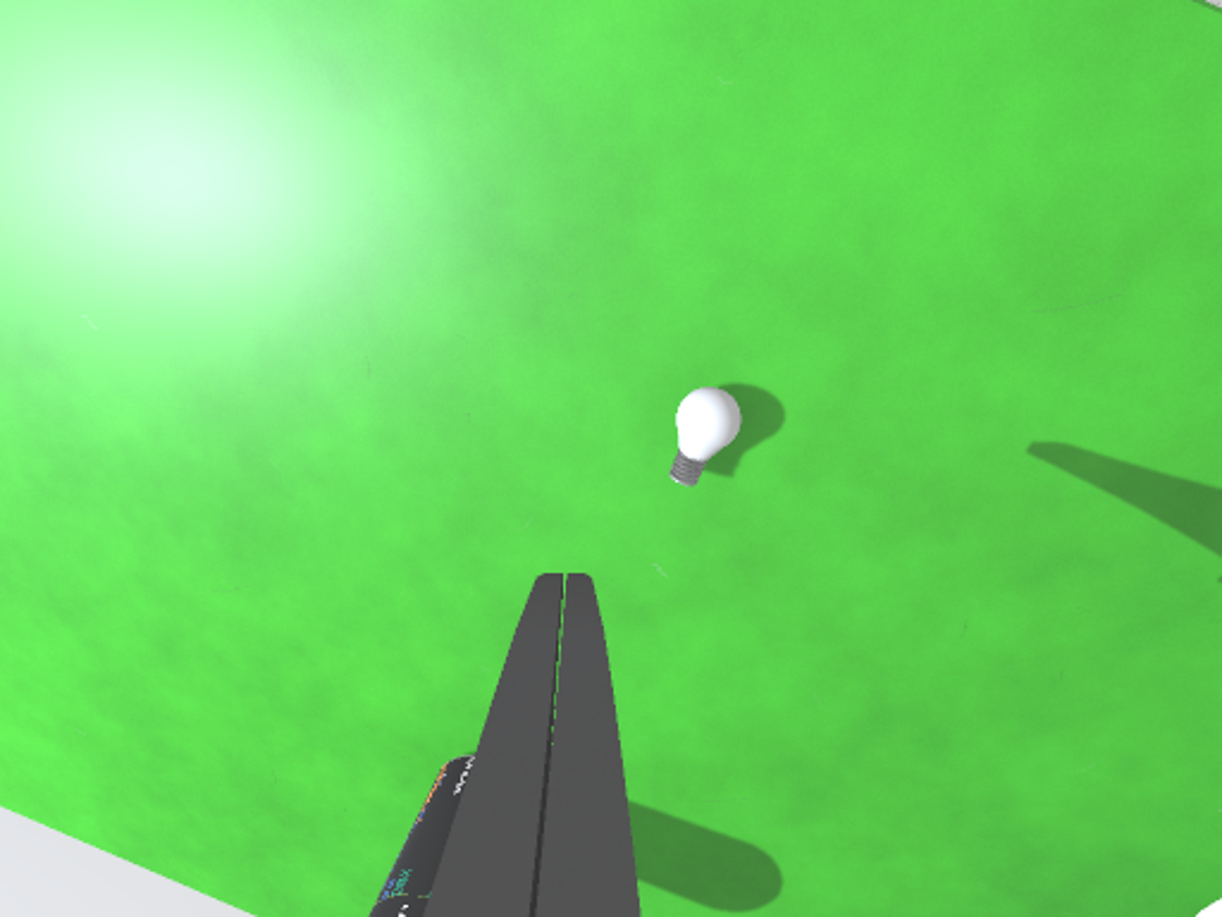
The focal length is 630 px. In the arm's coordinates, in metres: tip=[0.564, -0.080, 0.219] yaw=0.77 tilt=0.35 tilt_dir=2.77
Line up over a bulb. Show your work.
Bulb: at (702, 431)
Spot straight below the gripper: (641, 390)
Error right in the image ≈ 0.024 m
Error up in the image ≈ -0.007 m
Image right, in the arm's axes = (cos(yaw), sin(yaw)) = (cos(0.77), sin(0.77)) = (0.718, 0.696)
Image up, in the arm's axes = (-sin(yaw), cos(yaw)) = (-0.696, 0.718)
Move = error right · image right + error up · image up = 0.024 · (0.718, 0.696) + (-0.007) · (-0.696, 0.718) = (0.022, 0.012) m
Target = tip + move = (0.564, -0.080) + (0.022, 0.012) = (0.586, -0.068) m
Length of the move = √(0.022² + 0.012²) = 0.025 m
Lined up to begin with (within 0.02 m)? 0.025 ≥ 0.02, so no
